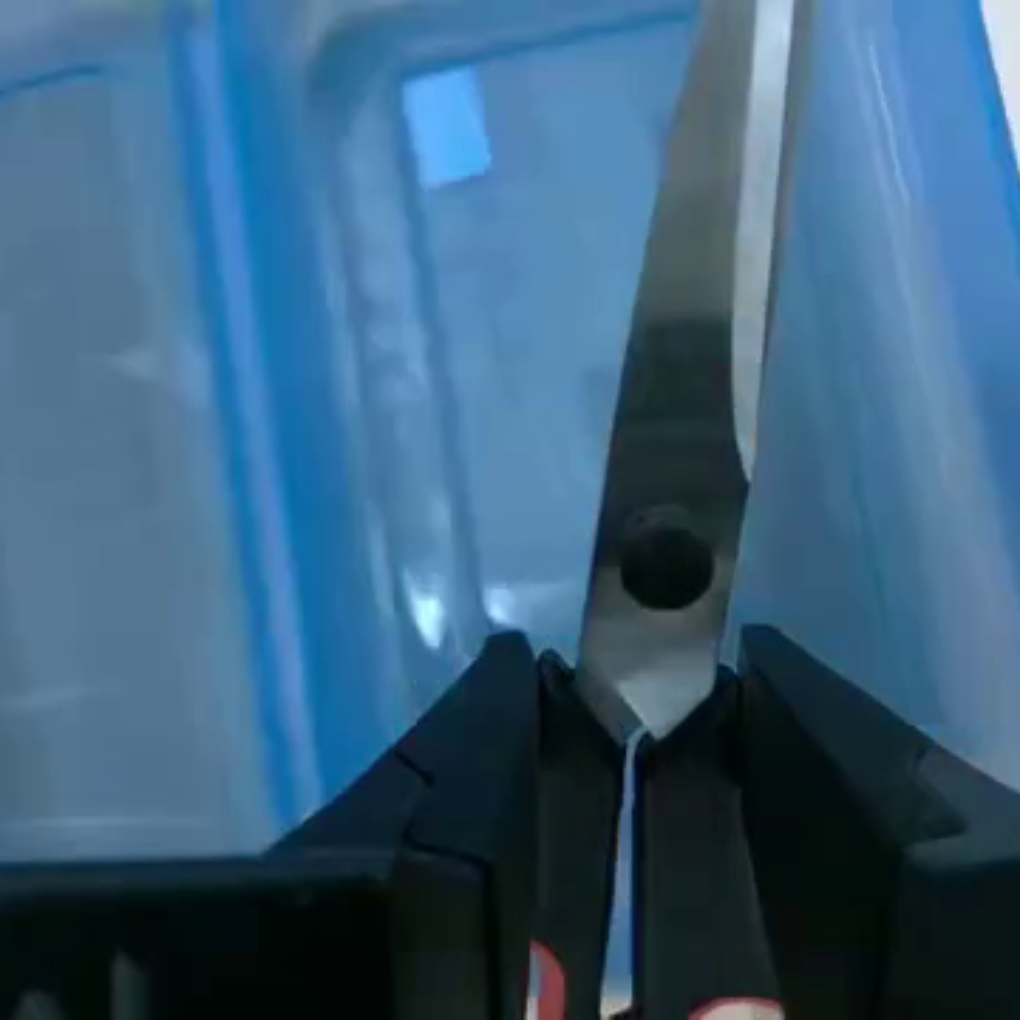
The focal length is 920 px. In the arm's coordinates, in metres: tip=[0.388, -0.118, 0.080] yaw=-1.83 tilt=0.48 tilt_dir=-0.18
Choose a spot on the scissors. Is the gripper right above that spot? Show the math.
Scissors: at (678, 426)
Where the gripper would land: (623, 678)
Error right in the picture ≈ 0.004 m
Error up in the picture ≈ 0.025 m
Picture right, in the arm's axes = (cos(yaw), sin(yaw)) = (cos(-1.83), sin(-1.83)) = (-0.256, -0.967)
Picture up, in the arm's axes = (-sin(yaw), cos(yaw)) = (0.967, -0.256)
Move = error right × picture right + error up × picture up = 0.004 × (-0.256, -0.967) + 0.025 × (0.967, -0.256) = (0.023, -0.010) m
Target = tip + move = (0.388, -0.118) + (0.023, -0.010) = (0.411, -0.128) m
Distance to move = √(0.023² + (-0.010)²) = 0.025 m
Lined up (within 0.02 m)? 0.025 ≥ 0.02, so no
